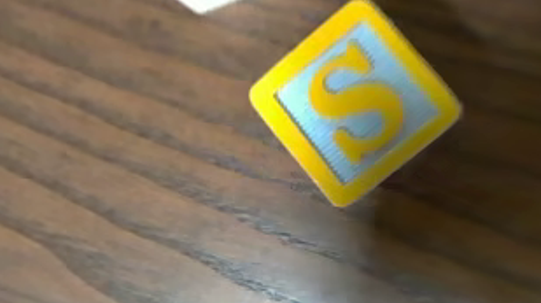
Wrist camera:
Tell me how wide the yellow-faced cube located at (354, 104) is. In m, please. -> 0.03 m
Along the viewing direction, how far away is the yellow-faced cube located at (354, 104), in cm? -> 11 cm
